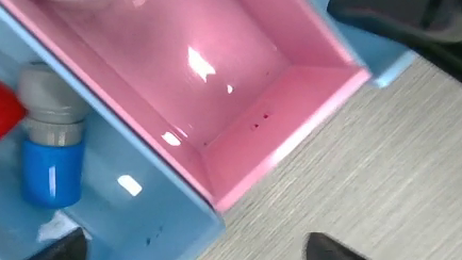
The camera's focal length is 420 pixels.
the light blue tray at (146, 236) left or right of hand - left
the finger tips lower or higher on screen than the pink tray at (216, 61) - lower
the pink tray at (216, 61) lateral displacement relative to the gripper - right 0.8 cm
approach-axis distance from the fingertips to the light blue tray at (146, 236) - 3.2 cm
